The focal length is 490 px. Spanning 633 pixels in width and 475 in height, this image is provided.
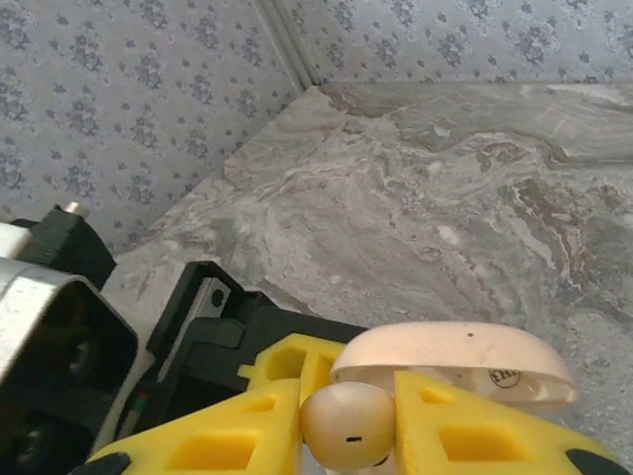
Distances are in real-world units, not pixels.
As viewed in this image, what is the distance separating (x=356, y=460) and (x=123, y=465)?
3.7 centimetres

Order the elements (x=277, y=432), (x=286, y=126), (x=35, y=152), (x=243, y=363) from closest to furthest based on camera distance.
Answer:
(x=277, y=432)
(x=243, y=363)
(x=35, y=152)
(x=286, y=126)

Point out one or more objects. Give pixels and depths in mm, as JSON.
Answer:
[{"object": "earbud", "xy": [347, 422], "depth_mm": 81}]

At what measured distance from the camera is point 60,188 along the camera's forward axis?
2.163ft

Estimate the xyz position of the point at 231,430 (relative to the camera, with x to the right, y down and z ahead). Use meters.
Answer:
(-0.012, 0.028, 0.073)

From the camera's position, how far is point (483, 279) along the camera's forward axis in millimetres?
388

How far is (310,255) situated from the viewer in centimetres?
50.4

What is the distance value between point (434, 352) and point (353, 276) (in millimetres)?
359

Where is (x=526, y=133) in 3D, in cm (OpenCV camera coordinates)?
(22.0, -10.9, 49.2)

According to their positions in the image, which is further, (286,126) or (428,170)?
(286,126)

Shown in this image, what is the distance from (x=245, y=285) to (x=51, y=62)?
1.286ft

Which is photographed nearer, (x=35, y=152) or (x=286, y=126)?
(x=35, y=152)

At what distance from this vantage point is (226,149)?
0.81m

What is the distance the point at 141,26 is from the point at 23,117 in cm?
19.9

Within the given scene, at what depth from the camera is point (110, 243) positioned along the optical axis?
2.353 ft

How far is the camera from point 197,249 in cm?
60.7

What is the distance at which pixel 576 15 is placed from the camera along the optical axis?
469mm

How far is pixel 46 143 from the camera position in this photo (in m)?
0.64
